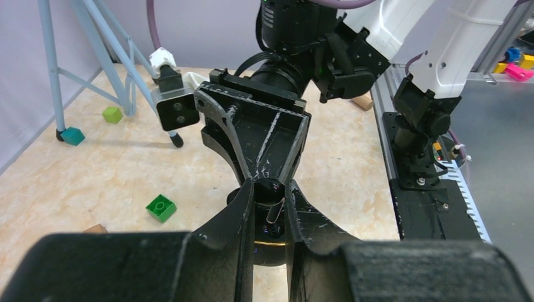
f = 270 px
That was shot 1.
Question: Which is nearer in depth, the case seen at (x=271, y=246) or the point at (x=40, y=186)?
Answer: The case seen at (x=271, y=246) is closest.

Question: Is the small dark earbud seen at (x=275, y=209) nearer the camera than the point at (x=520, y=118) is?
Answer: Yes.

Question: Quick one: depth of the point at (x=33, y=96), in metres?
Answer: Close to 0.581m.

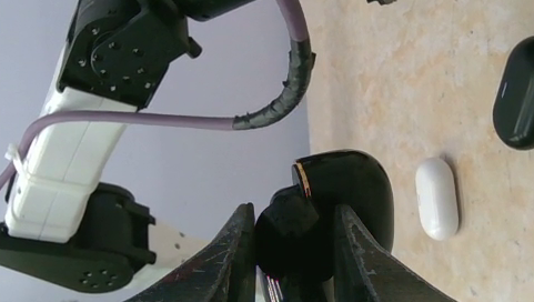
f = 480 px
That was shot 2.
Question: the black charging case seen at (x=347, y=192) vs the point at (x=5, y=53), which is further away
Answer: The point at (x=5, y=53).

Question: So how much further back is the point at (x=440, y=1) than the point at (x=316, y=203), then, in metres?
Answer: 0.225m.

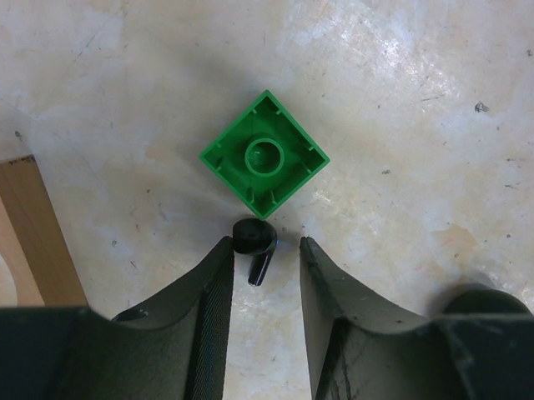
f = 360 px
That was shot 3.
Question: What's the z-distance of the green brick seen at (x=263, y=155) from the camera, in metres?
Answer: 0.127m or so.

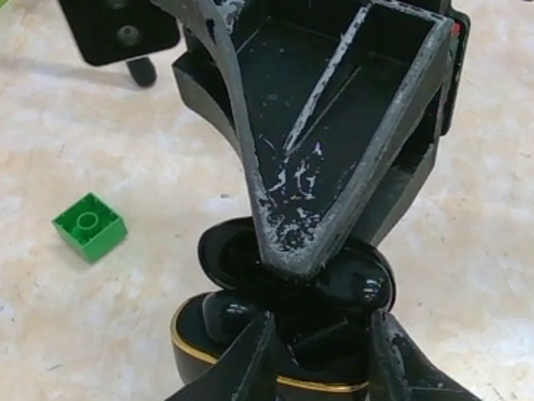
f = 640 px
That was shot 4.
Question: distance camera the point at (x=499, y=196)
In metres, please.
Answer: It's about 0.444m away.

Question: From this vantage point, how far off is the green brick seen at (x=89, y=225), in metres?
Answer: Roughly 0.429m.

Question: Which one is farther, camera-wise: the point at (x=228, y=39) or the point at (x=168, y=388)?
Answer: The farther one is the point at (x=168, y=388).

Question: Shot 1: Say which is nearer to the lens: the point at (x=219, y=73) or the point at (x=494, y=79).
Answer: The closer one is the point at (x=219, y=73).

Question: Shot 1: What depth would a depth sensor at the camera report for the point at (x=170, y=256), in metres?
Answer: Looks like 0.032m.

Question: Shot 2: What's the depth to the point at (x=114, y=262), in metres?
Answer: 0.463m.

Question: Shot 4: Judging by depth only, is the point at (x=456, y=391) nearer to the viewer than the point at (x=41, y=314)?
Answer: Yes.

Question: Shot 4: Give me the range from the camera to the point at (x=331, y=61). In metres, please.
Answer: Its depth is about 0.172m.

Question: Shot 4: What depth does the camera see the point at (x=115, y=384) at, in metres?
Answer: Roughly 0.374m.

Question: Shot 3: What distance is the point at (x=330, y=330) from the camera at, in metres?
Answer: Depth: 0.079m.

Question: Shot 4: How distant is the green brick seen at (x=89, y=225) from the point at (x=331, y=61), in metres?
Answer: approx 0.294m

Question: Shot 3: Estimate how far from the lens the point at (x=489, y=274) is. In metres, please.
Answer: The camera is 0.163m from the point at (x=489, y=274).

